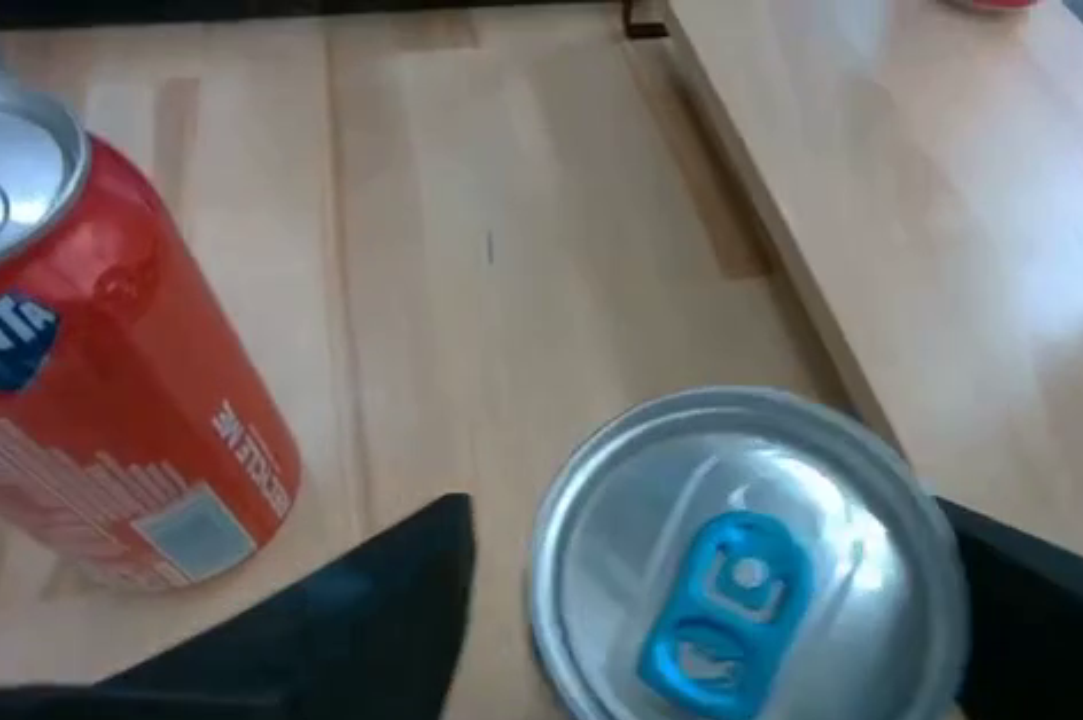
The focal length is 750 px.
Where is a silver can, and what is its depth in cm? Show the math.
Position in the image: (751, 604)
Edge pixels: (530, 582), (967, 613)
Size in pixels = √((967 − 530)² + (613 − 582)²) = 438 px
Real size ≈ 5.3 cm
Depth = focal length × real size / size in pixels = 750 × 5.3 / 438 = 9.1 cm
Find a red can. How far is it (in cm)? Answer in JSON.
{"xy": [95, 416], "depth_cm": 14.0}
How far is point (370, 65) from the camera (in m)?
0.346
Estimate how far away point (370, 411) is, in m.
0.245
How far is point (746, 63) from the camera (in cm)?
30.0
